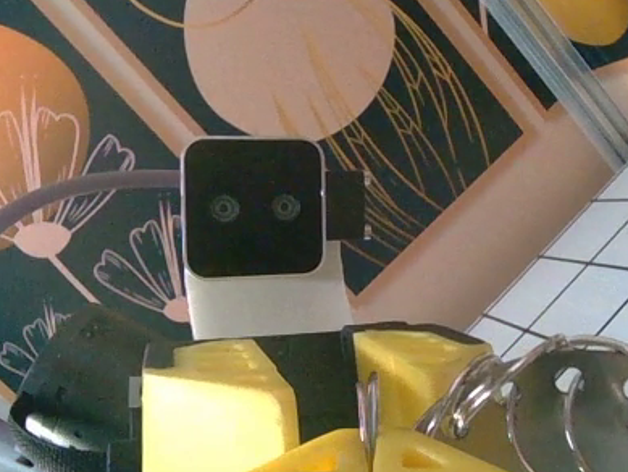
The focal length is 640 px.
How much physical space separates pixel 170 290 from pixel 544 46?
55.4 cm

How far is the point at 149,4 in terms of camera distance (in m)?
0.74

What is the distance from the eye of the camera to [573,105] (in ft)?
2.68

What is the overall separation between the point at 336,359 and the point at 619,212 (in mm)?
619

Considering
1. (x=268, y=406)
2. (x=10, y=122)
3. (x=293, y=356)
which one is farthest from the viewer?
(x=10, y=122)

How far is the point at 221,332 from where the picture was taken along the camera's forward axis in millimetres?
195

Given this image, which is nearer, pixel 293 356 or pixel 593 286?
pixel 293 356

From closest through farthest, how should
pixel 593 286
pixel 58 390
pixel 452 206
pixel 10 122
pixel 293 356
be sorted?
pixel 293 356 < pixel 58 390 < pixel 593 286 < pixel 10 122 < pixel 452 206

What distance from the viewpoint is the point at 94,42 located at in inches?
28.62

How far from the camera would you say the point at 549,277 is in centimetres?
70.3

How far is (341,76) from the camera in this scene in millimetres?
778

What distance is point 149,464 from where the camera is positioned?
119mm

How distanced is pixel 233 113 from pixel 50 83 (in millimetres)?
201

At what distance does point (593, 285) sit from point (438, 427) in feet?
1.89

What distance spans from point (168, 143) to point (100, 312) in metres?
0.50

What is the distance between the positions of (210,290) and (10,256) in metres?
0.60

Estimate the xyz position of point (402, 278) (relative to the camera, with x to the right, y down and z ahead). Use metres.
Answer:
(0.112, 0.053, 0.795)

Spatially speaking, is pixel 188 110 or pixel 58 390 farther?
pixel 188 110

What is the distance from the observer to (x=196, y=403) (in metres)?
0.11

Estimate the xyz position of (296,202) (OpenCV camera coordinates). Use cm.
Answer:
(-0.5, -1.0, 19.9)

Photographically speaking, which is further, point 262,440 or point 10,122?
point 10,122

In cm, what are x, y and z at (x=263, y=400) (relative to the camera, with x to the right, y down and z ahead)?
(-0.8, 2.7, 10.6)

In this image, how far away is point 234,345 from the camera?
0.524ft
